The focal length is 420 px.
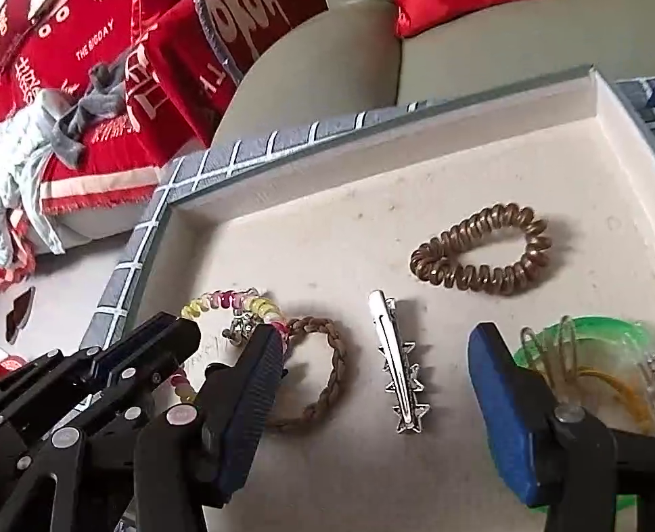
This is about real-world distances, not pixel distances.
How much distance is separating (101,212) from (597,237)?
1332 mm

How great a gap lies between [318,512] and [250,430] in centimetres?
9.2

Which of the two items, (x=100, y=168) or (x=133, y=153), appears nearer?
(x=133, y=153)

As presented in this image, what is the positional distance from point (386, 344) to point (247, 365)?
0.279 ft

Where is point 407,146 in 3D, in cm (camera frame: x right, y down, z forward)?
(4.4, -6.7, 22.3)

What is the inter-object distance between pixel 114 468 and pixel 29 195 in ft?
4.926

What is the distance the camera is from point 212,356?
0.741ft

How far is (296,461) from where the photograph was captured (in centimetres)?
17.1

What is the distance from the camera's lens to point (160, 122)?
0.737 meters

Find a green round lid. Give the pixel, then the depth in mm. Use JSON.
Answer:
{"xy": [595, 363], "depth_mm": 123}

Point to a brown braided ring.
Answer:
(317,370)

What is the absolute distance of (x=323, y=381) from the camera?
185mm

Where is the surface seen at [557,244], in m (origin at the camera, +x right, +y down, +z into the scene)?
(0.101, -0.008, 0.165)

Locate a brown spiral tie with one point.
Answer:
(483, 258)

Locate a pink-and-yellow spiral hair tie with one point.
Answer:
(222,302)

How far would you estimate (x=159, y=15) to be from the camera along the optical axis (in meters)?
0.748

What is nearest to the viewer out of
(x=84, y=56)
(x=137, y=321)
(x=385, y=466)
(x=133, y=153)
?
(x=385, y=466)

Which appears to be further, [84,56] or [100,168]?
[84,56]

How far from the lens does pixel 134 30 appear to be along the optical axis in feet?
2.604

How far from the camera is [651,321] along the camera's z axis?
0.127 m

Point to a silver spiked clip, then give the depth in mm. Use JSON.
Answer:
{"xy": [402, 370], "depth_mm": 164}

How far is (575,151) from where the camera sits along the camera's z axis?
0.600 ft

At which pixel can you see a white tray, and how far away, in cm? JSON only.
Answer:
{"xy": [385, 167], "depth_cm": 23.7}
